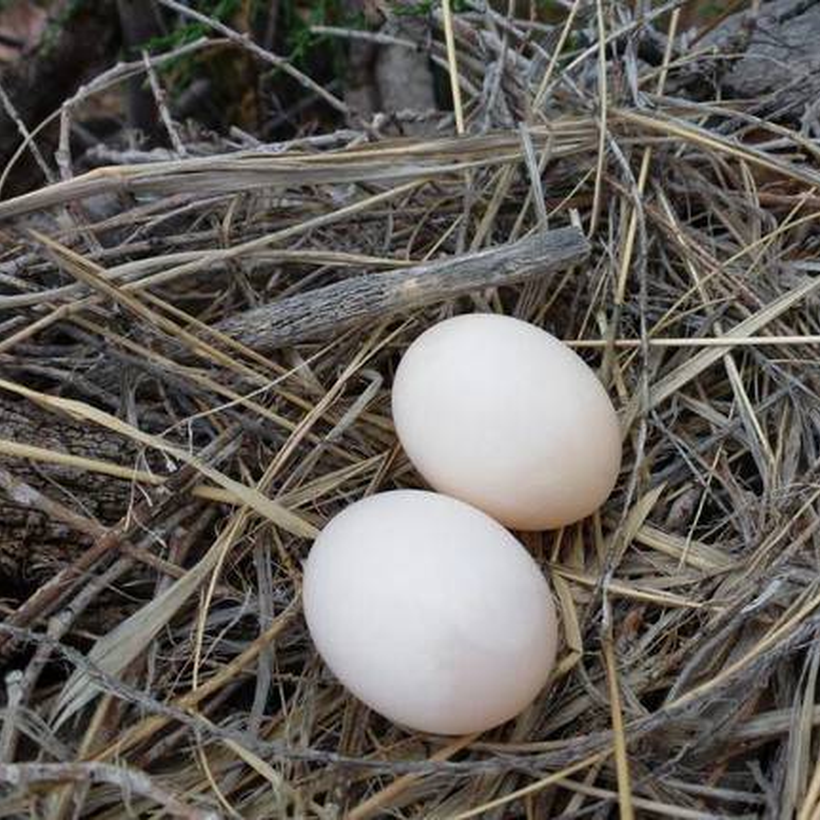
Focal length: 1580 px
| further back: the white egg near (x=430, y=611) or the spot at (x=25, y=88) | the spot at (x=25, y=88) |
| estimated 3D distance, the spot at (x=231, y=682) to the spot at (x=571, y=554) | 9 centimeters |
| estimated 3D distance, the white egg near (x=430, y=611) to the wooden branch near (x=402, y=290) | 8 centimeters |
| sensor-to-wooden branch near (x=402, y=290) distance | 38 centimeters |
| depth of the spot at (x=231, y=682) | 36 centimeters |
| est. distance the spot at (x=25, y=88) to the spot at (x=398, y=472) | 20 centimeters |
